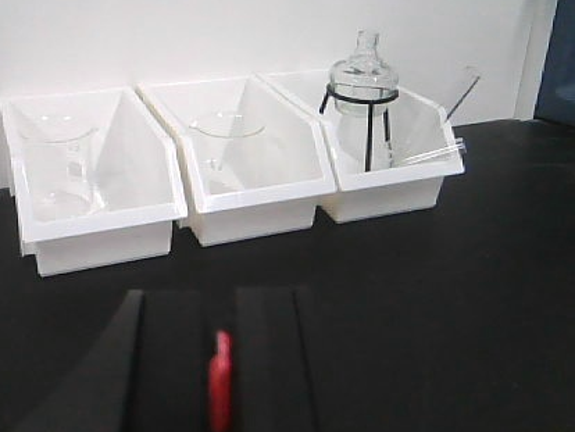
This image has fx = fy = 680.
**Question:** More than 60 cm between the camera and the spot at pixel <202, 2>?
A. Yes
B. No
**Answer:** A

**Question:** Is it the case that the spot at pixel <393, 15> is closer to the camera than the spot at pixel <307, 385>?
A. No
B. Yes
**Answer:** A

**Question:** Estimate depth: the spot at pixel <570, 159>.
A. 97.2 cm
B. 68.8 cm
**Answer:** A

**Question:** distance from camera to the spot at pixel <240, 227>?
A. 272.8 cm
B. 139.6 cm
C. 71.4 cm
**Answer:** C

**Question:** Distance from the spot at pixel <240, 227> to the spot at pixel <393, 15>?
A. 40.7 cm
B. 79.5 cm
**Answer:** A

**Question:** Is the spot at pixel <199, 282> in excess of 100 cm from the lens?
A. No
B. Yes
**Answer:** A

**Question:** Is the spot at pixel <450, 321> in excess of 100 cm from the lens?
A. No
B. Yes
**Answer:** A

